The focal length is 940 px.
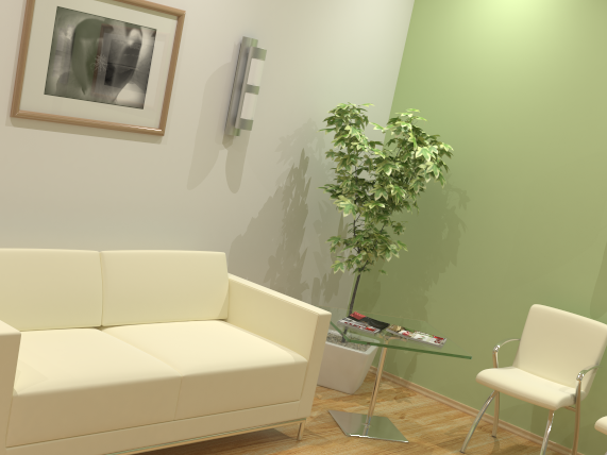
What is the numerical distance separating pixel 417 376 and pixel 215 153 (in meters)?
2.23

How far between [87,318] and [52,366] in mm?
714

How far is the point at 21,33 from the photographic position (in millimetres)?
4479

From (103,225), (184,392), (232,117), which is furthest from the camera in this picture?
(232,117)

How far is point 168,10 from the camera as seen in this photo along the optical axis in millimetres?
5093

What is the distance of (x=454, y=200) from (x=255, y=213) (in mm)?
1405

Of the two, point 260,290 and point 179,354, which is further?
point 260,290

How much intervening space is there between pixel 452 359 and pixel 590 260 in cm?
116

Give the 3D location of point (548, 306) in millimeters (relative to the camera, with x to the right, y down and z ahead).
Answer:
(1487, 487, 5901)

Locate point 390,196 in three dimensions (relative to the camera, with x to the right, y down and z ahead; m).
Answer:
(0.55, -0.20, 6.08)

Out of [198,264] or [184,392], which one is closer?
[184,392]

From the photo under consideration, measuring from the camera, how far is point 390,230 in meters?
6.83

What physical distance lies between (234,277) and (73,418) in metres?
1.77

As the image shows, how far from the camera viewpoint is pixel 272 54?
582 cm

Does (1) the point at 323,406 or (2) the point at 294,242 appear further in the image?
(2) the point at 294,242

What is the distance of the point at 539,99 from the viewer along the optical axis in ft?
20.1

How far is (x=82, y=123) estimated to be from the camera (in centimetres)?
484

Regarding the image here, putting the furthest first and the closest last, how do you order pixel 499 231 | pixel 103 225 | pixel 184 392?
pixel 499 231 > pixel 103 225 > pixel 184 392

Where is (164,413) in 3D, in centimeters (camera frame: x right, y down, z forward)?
(-64, 86, 431)

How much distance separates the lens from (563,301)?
599 cm

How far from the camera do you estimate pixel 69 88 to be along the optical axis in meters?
4.75

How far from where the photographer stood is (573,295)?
595 centimetres

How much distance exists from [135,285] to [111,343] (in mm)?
498
